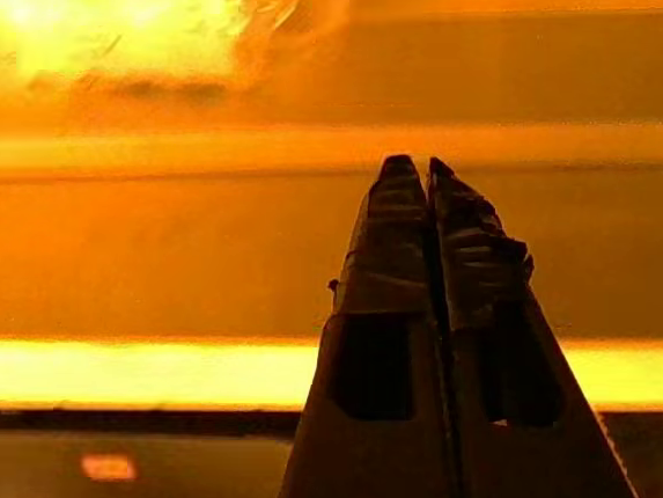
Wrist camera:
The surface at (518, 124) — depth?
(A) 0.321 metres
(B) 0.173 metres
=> B
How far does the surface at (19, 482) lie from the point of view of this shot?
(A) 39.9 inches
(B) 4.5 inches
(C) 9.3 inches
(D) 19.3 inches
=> D
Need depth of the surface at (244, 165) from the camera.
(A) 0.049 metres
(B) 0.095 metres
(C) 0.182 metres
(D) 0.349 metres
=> C
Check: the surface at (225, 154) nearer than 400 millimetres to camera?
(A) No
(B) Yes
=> B
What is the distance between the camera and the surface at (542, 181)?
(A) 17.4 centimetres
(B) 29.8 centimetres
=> A
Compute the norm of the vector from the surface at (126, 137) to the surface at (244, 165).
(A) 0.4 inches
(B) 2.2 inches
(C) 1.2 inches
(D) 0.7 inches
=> C
